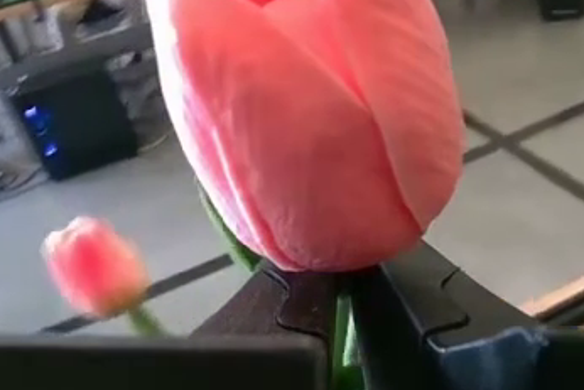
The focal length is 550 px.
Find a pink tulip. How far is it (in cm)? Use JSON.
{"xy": [93, 259], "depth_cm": 23.4}
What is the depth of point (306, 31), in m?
0.08
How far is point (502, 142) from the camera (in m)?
2.47
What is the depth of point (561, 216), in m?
1.99
